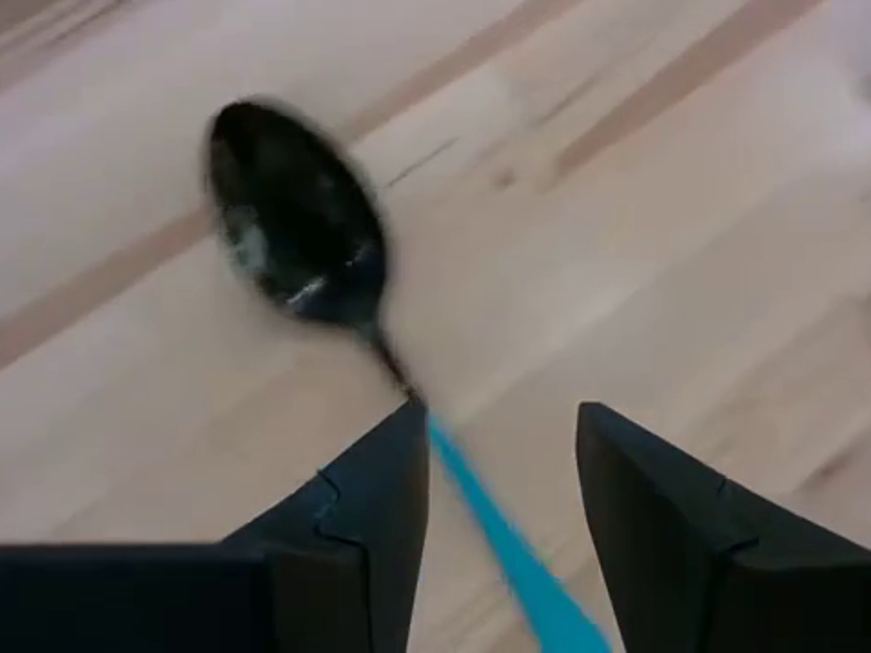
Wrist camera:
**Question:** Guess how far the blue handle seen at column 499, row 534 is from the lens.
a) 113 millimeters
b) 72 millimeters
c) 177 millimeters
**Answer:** c

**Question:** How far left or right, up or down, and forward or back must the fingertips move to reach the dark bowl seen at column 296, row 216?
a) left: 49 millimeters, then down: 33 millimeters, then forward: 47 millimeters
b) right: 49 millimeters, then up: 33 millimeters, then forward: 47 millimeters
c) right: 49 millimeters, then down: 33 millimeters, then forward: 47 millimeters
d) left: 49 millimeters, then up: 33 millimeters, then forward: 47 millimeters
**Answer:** d

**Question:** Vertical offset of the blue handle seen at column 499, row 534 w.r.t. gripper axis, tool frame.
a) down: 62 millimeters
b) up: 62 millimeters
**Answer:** a

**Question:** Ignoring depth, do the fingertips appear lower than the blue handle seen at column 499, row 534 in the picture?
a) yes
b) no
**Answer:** b

